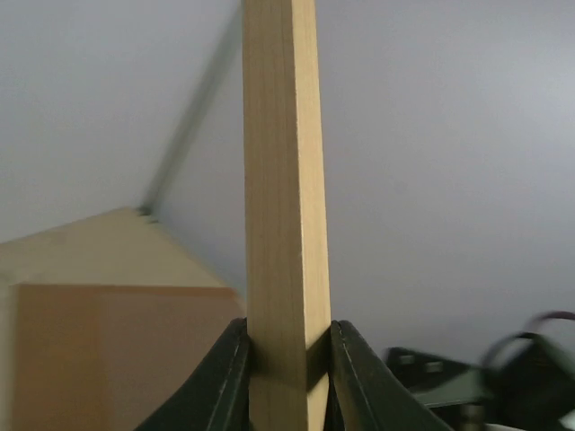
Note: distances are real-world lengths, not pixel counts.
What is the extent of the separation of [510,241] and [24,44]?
829 mm

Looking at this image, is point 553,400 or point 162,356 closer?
point 553,400

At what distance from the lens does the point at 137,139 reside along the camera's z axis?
707 mm

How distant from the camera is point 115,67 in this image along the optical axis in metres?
0.542

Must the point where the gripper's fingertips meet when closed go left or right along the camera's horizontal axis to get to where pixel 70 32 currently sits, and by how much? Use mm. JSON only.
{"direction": "left", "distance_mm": 281}

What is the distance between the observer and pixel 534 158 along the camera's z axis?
0.631 metres

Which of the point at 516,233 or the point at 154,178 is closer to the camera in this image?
the point at 516,233

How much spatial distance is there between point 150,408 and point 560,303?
762 mm

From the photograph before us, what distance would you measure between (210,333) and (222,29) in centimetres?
60.3

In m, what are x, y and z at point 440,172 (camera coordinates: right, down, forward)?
(0.297, -0.086, 0.683)

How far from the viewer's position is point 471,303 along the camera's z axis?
28.82 inches

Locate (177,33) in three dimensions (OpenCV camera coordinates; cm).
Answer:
(-19.5, -32.0, 60.9)

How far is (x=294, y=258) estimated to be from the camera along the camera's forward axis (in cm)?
8.0

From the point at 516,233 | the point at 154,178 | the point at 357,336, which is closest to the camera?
the point at 357,336

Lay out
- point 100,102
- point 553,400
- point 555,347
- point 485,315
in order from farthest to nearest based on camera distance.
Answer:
1. point 485,315
2. point 100,102
3. point 555,347
4. point 553,400

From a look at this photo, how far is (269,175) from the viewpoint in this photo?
0.281 ft

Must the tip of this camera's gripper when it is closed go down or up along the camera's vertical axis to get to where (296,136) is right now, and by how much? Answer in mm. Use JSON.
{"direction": "up", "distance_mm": 53}

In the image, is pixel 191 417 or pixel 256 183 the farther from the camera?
pixel 256 183

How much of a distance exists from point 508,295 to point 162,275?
70.7 cm

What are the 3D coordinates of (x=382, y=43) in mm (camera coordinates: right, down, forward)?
(176, -327, 657)

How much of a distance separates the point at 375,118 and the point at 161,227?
1.929 feet

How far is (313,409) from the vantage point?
0.077m

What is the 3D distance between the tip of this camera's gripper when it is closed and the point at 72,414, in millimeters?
483

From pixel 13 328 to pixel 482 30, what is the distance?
87.1cm

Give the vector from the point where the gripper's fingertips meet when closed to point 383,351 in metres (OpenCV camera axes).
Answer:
(0.218, 0.280, 0.718)

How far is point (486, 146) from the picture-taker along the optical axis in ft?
2.129

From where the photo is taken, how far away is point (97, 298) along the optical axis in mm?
584
